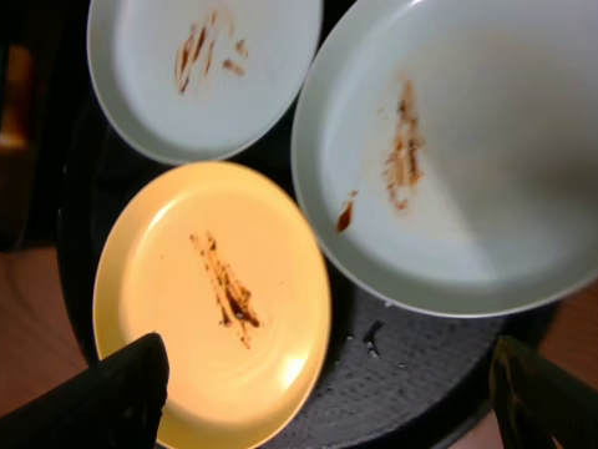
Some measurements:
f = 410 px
**Question:** How far off is the surface at x=378, y=21 from whoever took this picture? [centimetres] A rough figure will do.
**Answer:** 22

**Question:** How far off is the surface at x=142, y=117 from whoever took this picture? [centimetres] A rough figure will do.
**Answer:** 30

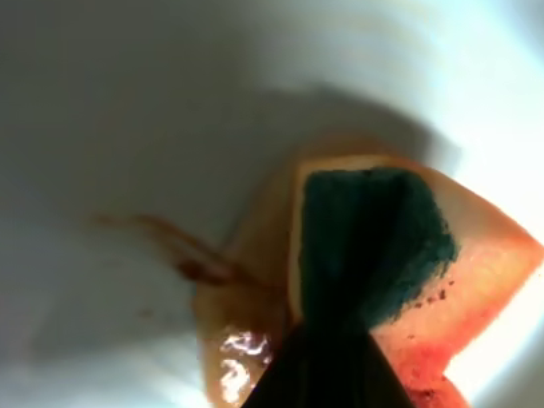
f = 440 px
**Question:** How far off is the surface at x=336, y=212 from whoever took this picture? [centimetres] A rough figure will do.
**Answer:** 10

**Question:** How far off is the surface at x=461, y=2 from whoever took this picture? [centimetres] A rough figure will do.
**Answer:** 10

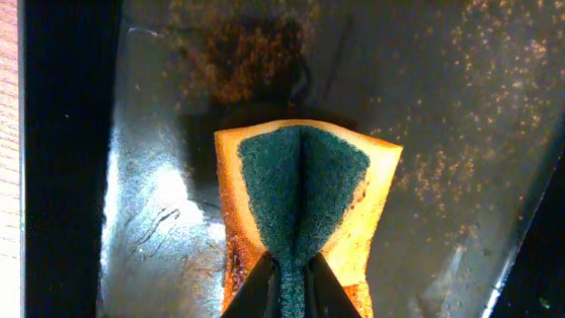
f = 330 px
**Question:** How far off is the surface at x=315, y=59 from whoever took this picture? [centimetres] A rough figure will do.
**Answer:** 12

**Question:** How far off is the surface at x=503, y=3 from whoever took this picture? [centimetres] A rough figure will do.
**Answer:** 12

